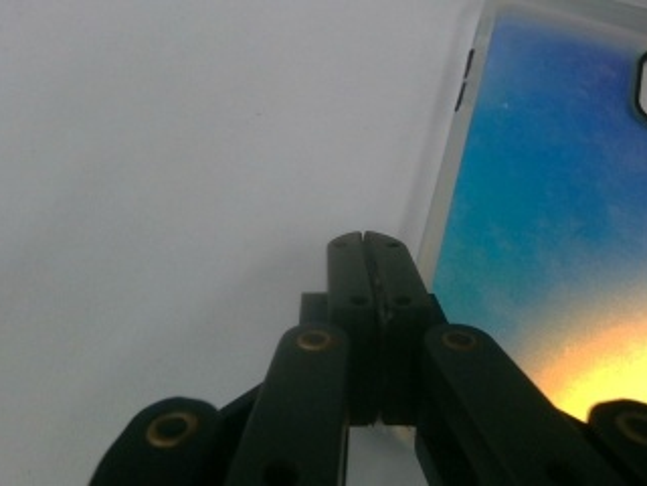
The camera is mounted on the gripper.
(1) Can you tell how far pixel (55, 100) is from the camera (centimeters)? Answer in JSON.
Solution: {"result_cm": 12.4}
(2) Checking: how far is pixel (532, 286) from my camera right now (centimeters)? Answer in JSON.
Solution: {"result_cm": 10.3}
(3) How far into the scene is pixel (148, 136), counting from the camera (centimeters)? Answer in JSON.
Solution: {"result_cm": 12.1}
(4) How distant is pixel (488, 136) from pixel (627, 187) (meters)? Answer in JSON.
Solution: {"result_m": 0.039}
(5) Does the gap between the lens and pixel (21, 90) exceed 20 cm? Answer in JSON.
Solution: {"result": false}
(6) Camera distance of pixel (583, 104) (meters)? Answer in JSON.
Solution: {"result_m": 0.134}
